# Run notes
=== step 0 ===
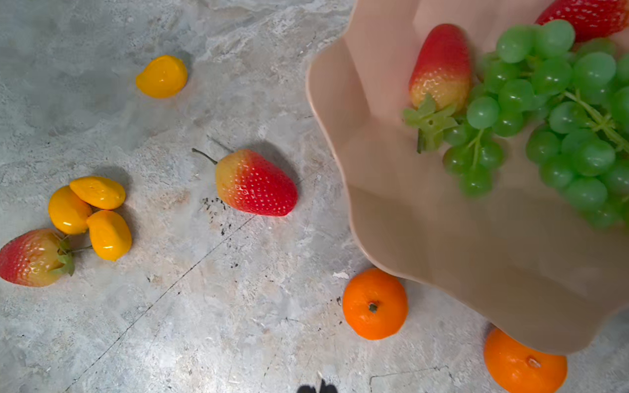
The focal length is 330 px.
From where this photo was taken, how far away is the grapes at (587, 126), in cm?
The z-distance from the camera to the grapes at (587, 126) is 20.0 cm.
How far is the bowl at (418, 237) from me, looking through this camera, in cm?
As far as I can tell, the bowl at (418, 237) is 19.7 cm from the camera.
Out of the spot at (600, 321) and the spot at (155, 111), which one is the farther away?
Depth comparison of the spot at (600, 321) and the spot at (155, 111): the farther is the spot at (155, 111).
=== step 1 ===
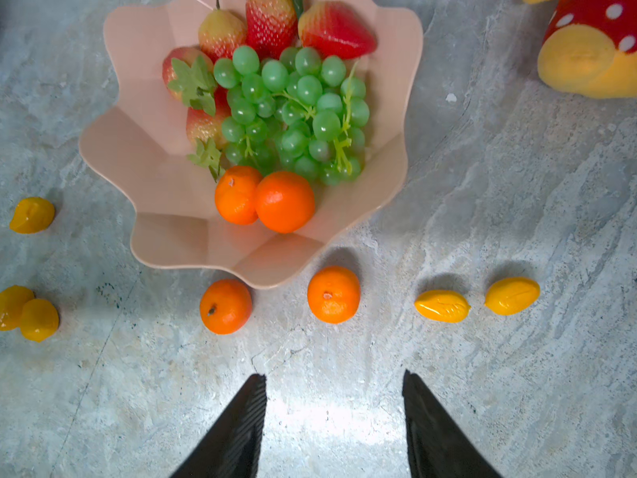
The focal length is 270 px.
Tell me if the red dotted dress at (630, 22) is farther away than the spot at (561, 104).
no
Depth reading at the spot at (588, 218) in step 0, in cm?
The picture puts the spot at (588, 218) in step 0 at a depth of 19.7 cm.
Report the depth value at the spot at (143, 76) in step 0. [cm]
The depth of the spot at (143, 76) in step 0 is 26.4 cm.
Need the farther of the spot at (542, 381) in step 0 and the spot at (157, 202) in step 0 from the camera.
Of the pair the spot at (542, 381) in step 0 and the spot at (157, 202) in step 0, the one farther out is the spot at (157, 202) in step 0.
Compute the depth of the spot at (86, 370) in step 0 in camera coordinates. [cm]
The camera is separated from the spot at (86, 370) in step 0 by 24.9 cm.
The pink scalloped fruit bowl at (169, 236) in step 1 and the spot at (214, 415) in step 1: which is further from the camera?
Checking the pink scalloped fruit bowl at (169, 236) in step 1 against the spot at (214, 415) in step 1, the farther from the camera turns out to be the spot at (214, 415) in step 1.
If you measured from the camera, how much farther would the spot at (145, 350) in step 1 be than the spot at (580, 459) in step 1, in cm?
The spot at (145, 350) in step 1 is farther from the camera than the spot at (580, 459) in step 1 by 7.7 cm.
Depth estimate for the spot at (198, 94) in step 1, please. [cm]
The distance between the camera and the spot at (198, 94) in step 1 comes out to 20.5 cm.
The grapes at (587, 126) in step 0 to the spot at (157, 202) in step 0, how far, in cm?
Going straight from the grapes at (587, 126) in step 0 to the spot at (157, 202) in step 0 covers 29.8 cm.
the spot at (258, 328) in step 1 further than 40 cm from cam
no
